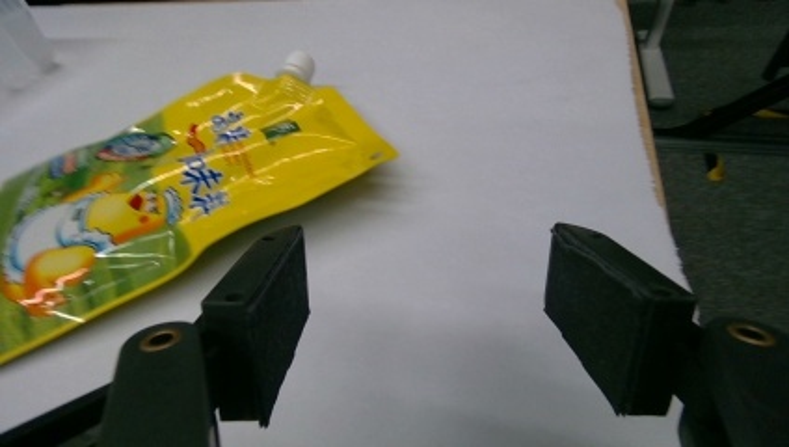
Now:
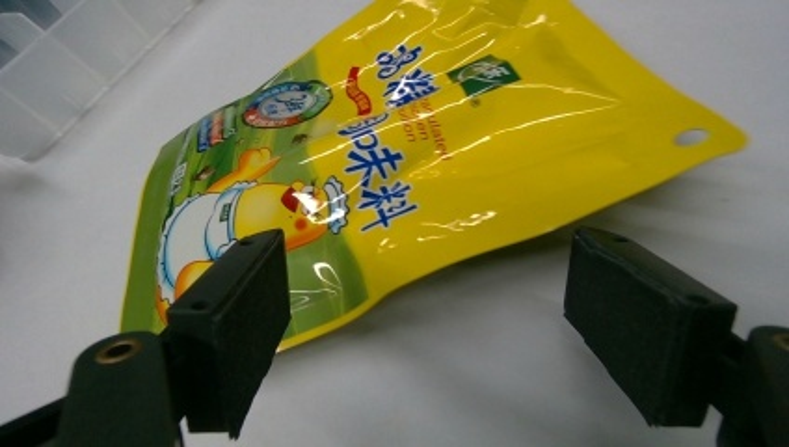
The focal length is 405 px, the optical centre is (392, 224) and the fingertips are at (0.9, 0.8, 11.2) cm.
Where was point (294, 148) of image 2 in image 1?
[141, 171]
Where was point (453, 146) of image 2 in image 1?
[256, 168]
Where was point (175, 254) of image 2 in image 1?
[25, 248]
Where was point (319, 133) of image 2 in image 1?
[162, 163]
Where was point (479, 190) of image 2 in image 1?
[269, 190]
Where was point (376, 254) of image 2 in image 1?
[200, 233]
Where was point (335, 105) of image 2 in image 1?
[178, 149]
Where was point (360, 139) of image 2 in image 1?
[192, 164]
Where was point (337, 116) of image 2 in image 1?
[178, 154]
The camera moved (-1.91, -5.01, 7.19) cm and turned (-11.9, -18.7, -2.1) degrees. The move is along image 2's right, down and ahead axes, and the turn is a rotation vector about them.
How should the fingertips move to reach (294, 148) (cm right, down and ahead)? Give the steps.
Match in image 1: (141, 171)
Lens distortion: small
With the camera's turn undone = (141, 171) rotated by (11.9, 18.7, 2.1) degrees = (294, 88)
Shift in y = 88 - 148 = -60 px
Pixels from centre = 88 - 224 = -136 px
Depth = (focal length * move down - pixels from centre * move ahead) / shift = (405 * (-5.01) - (-136) * 7.19) / (-60) = (-2029.05 - (-977.84)) / (-60) = -1051.21 / (-60) = 17.5 cm
Right of the camera = (x - centre x) * depth / focal length = (294 - 392) * 17.5 / 405 = -4.2 cm
Down from the camera = (y - centre y) * depth / focal length = (148 - 224) * 17.5 / 405 = -3.3 cm
Offset = (right, down, depth) - fingertips = (-4.2, -3.3, 17.5) - (0.9, 0.8, 11.2) = (-5.1, -4.1, 6.3) cm
Is that point where the fingertips would close? no
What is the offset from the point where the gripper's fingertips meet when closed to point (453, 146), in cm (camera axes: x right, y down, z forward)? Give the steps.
Match in image 1: (256, 168)
Lens distortion: small
With the camera's turn undone = (256, 168) rotated by (11.9, 18.7, 2.1) degrees = (394, 81)
Shift in y = 81 - 146 = -65 px
Pixels from centre = 81 - 224 = -143 px
Depth = (focal length * move down - pixels from centre * move ahead) / shift = (405 * (-5.01) - (-143) * 7.19) / (-65) = (-2029.05 - (-1028.17)) / (-65) = -1000.88 / (-65) = 15.4 cm
Right of the camera = (x - centre x) * depth / focal length = (453 - 392) * 15.4 / 405 = 2.3 cm
Down from the camera = (y - centre y) * depth / focal length = (146 - 224) * 15.4 / 405 = -3.0 cm
Offset = (right, down, depth) - fingertips = (2.3, -3.0, 15.4) - (0.9, 0.8, 11.2) = (1.4, -3.8, 4.2) cm
Is that point where the fingertips would close? no
